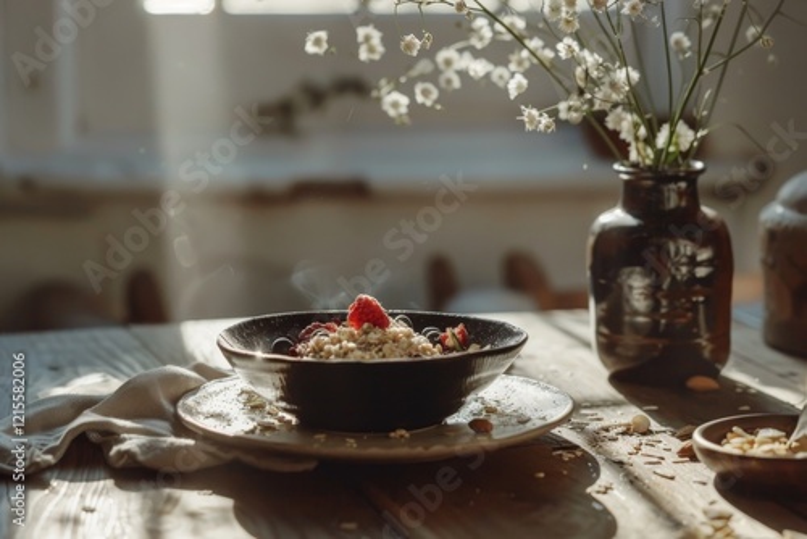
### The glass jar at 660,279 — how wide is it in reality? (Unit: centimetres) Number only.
8.8

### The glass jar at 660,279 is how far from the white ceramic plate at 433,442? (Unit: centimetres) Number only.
26.4

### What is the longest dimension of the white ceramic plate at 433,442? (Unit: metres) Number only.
0.205

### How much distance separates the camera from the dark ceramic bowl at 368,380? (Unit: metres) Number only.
1.051

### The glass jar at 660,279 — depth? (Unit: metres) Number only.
1.252

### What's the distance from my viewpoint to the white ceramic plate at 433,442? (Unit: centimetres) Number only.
104.5

